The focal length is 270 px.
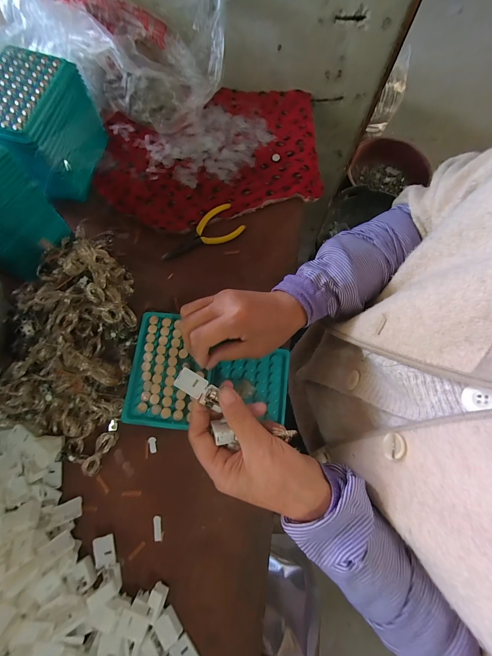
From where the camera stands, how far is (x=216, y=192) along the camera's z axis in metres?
0.40

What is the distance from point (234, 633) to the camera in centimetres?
26.2

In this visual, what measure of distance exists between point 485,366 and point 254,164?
0.39 metres

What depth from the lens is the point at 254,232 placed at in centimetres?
38.5

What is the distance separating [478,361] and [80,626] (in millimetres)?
417

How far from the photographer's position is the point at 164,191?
0.40 m

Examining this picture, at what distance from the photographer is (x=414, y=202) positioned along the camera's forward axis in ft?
1.05

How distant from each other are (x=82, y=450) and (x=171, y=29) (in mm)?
585

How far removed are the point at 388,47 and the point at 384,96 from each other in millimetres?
1129

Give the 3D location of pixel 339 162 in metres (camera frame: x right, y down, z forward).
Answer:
(0.201, -0.356, 0.575)

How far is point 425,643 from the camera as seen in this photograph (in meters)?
0.21

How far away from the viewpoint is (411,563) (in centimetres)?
21.8

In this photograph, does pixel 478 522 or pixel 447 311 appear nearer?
pixel 478 522

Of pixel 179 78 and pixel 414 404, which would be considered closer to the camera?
pixel 414 404

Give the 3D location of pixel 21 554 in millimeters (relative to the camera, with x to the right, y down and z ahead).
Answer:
(-216, 218, 256)

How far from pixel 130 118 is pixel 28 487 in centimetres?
53.0

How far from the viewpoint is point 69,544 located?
10.79 inches

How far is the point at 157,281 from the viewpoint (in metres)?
0.37

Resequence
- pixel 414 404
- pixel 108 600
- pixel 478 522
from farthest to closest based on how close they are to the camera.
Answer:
pixel 108 600 > pixel 414 404 > pixel 478 522

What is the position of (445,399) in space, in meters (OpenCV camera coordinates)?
(0.156, 0.056, 0.208)

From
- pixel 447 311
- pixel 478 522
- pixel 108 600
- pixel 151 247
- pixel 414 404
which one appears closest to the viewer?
pixel 478 522

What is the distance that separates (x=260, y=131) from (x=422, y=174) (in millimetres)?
1210

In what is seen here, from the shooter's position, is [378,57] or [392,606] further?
[378,57]
